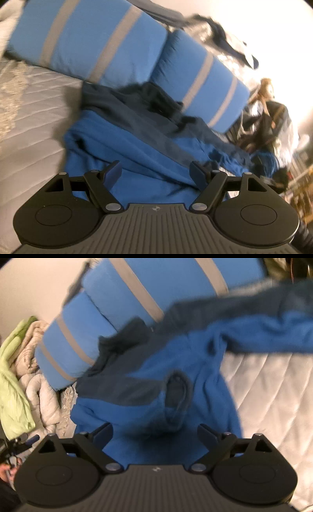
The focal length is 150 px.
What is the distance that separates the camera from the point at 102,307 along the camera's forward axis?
1.321 ft

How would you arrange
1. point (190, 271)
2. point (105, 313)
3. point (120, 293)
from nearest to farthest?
point (190, 271) → point (120, 293) → point (105, 313)

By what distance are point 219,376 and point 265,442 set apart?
0.176 metres

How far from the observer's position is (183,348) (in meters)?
0.311

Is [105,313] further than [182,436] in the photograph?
Yes

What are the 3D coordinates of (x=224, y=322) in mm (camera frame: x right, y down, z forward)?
(134, -145, 250)

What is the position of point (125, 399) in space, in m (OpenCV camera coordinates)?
(-0.074, 0.014, 0.320)

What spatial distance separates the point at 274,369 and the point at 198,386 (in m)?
0.138

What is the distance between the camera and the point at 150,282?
314mm

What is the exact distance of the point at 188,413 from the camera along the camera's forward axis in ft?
0.771

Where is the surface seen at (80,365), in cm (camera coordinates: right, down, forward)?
(-35.1, -12.1, 58.0)

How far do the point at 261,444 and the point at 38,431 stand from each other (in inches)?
37.57

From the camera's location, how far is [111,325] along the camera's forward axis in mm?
463

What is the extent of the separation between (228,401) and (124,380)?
258 millimetres

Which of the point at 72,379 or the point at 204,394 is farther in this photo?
the point at 72,379

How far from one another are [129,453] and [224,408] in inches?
7.83

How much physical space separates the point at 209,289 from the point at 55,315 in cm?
99.8

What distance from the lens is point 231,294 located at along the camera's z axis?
293mm

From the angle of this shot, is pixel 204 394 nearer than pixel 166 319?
Yes

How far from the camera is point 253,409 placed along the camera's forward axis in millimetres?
181

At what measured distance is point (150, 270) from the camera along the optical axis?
0.286 m

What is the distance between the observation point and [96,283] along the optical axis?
13.37 inches

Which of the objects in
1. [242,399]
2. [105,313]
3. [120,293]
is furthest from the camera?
[105,313]
